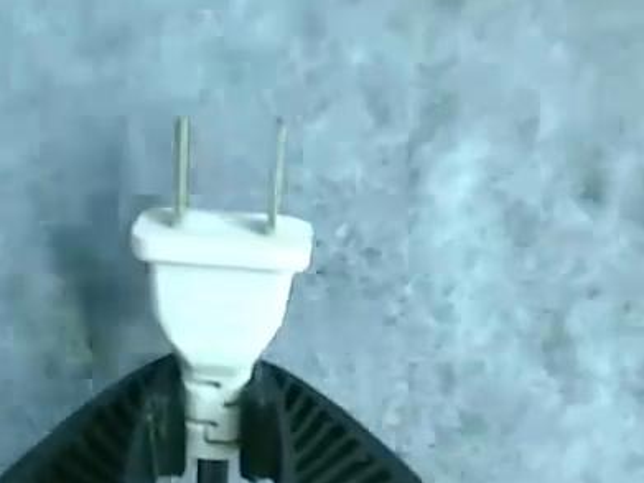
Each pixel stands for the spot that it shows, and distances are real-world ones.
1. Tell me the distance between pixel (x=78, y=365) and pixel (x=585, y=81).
0.104 meters.
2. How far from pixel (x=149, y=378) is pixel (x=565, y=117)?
0.086 meters.
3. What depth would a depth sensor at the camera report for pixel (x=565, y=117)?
0.136 meters.
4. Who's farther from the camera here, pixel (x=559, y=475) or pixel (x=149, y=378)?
Pixel (x=559, y=475).
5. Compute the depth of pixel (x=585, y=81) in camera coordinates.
0.135 meters.
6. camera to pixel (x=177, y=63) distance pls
0.124 meters.
